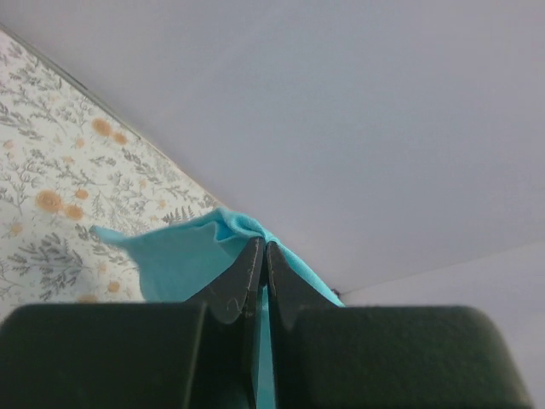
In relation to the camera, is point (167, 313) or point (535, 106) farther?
point (535, 106)

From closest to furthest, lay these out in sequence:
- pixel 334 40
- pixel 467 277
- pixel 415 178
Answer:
pixel 334 40
pixel 415 178
pixel 467 277

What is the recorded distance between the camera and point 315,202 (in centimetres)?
84.6

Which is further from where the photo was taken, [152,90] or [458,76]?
[152,90]

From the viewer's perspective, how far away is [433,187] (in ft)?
2.51

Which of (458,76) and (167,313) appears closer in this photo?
(167,313)

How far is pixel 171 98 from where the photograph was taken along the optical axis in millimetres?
682

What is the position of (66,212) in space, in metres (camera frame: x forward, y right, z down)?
(0.553, -0.332, 0.008)

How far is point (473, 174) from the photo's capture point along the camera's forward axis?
0.72 m

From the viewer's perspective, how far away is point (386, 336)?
0.03m

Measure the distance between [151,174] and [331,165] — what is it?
0.40 metres

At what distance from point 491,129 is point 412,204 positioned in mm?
239

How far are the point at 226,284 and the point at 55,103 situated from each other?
68.0 cm

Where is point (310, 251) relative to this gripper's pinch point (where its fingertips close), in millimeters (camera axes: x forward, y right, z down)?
(846, 134, 113)

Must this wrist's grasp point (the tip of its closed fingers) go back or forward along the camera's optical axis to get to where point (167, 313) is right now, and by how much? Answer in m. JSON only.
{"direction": "back", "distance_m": 0.116}

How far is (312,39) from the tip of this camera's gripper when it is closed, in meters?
0.52

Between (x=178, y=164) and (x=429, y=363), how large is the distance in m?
0.82

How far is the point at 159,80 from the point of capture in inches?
25.83

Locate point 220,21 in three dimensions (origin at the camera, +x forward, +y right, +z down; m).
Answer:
(0.563, -0.078, -0.316)

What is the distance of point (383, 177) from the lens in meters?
0.76

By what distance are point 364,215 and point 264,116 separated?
371mm

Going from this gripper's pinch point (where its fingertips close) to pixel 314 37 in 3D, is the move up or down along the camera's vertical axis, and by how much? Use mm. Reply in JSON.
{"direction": "up", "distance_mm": 308}

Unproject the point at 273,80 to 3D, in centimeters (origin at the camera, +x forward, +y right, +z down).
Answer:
(62.9, 1.5, -24.0)

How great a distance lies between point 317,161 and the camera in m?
0.76

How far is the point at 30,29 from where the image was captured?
0.61m

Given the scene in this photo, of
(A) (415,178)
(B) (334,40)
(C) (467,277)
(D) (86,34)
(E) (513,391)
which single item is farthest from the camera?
(C) (467,277)

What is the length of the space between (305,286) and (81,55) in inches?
28.60
